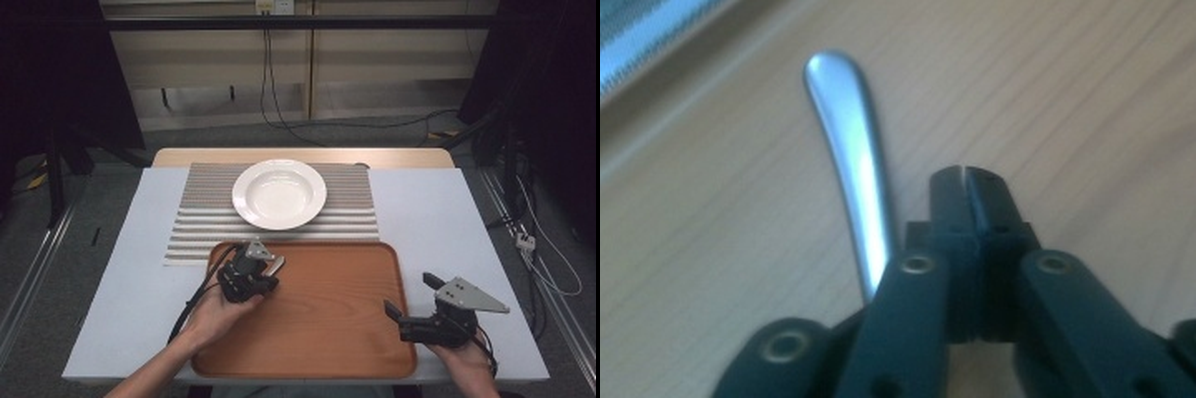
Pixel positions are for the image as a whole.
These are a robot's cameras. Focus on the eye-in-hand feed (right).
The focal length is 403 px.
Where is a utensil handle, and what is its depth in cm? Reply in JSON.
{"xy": [850, 152], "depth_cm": 12.0}
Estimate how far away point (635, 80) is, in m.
0.12
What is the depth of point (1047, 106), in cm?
13.1
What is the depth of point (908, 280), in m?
0.06
